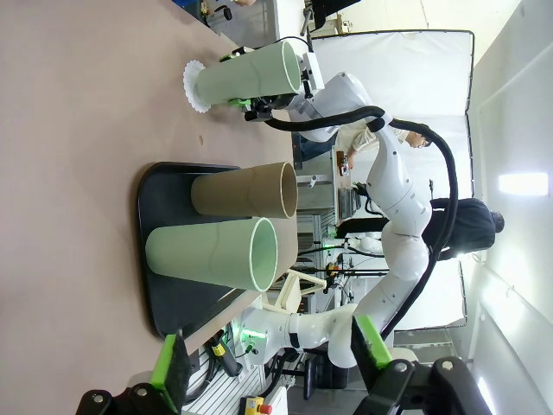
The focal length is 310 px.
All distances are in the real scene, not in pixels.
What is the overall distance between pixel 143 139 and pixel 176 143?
7.9 cm

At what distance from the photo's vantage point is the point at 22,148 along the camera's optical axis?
0.209m

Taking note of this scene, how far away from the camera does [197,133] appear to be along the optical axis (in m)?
0.520

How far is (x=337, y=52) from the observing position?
258.4 cm

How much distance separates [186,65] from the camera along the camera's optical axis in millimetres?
469

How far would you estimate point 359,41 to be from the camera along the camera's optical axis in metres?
2.451

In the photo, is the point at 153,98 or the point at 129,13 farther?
the point at 153,98

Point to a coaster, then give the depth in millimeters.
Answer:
[193,81], 494 millimeters

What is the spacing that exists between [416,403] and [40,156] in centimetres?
32.1

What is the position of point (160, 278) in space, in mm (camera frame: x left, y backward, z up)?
(152, -407, -90)

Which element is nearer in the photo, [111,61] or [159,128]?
[111,61]

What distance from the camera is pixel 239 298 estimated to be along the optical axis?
2.170 ft

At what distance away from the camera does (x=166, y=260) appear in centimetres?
35.6

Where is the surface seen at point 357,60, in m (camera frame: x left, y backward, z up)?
(-0.801, -2.606, 1.417)

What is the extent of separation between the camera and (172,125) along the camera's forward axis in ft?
1.460

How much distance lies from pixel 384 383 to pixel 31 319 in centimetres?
28.7

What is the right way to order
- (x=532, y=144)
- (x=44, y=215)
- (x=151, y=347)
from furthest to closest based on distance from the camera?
(x=532, y=144), (x=151, y=347), (x=44, y=215)

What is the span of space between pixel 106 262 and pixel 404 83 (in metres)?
3.092
